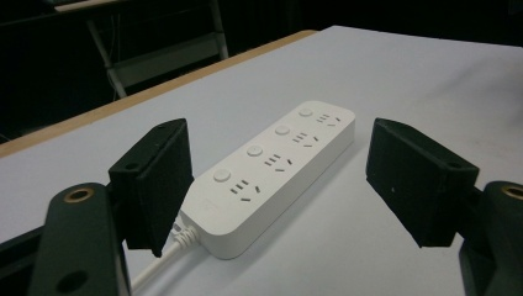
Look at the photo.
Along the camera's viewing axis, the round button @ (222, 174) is 24.5 centimetres out.
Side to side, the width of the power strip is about 7.5 centimetres.
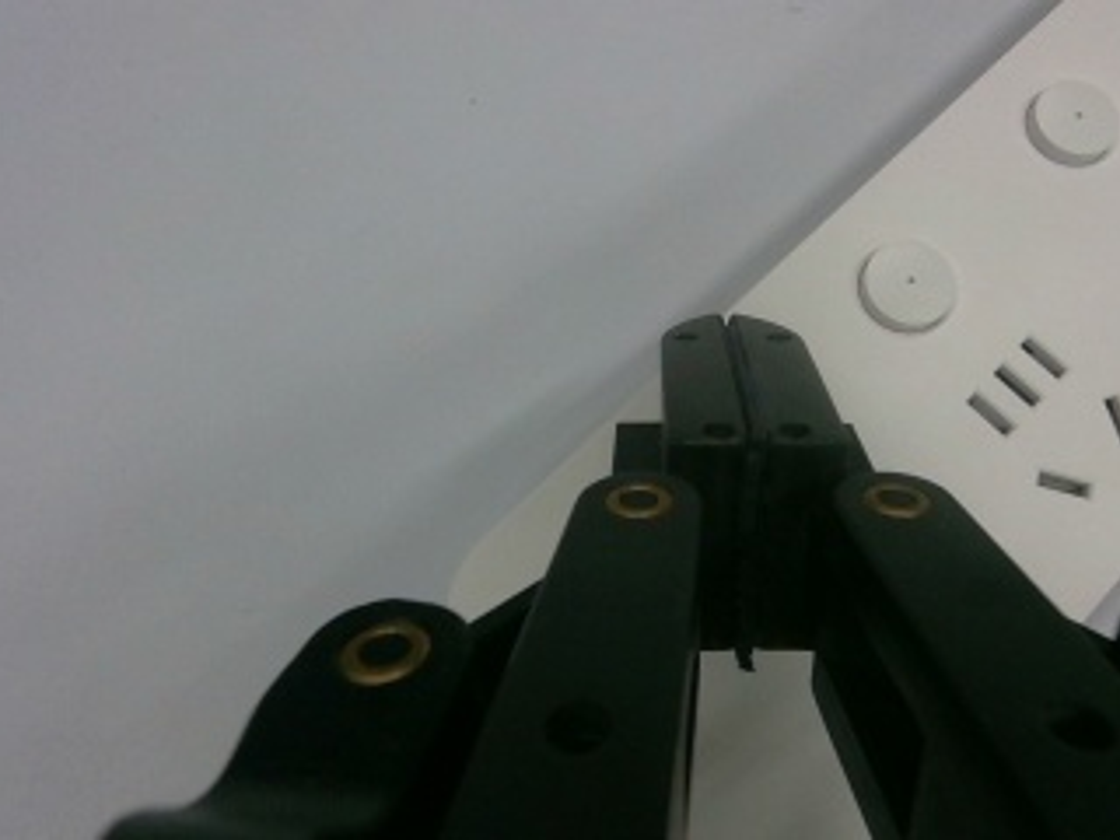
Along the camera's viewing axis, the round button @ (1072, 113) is 12.8 centimetres out.
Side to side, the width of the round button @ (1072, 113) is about 1.6 centimetres.
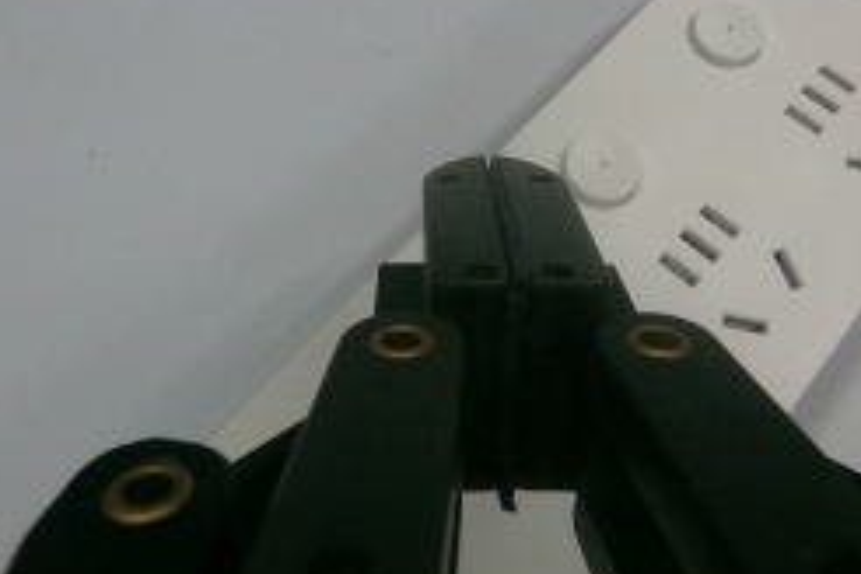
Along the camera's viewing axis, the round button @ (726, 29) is 15.6 centimetres out.
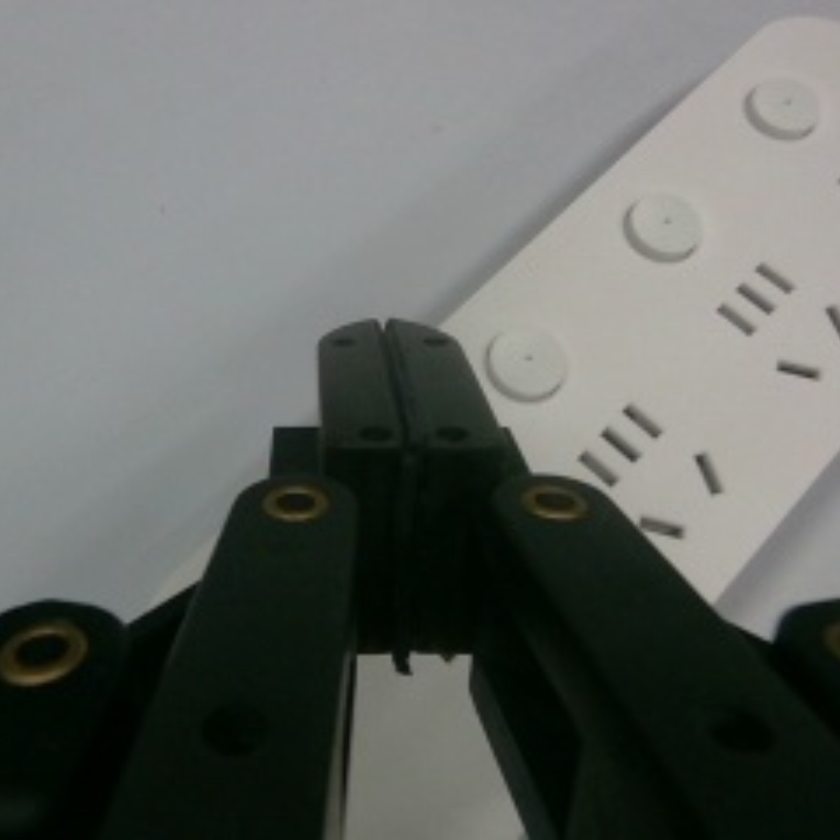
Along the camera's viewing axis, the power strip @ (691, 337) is 14.7 centimetres out.
